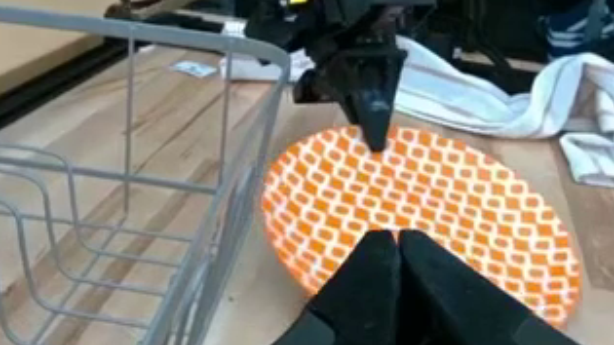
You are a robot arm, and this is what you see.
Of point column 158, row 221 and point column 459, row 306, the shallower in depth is point column 459, row 306.
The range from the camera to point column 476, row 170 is 50 cm.
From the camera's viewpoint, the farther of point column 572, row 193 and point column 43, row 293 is point column 572, row 193.
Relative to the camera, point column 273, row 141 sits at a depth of 61 cm.
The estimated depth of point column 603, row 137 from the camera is 64 cm.
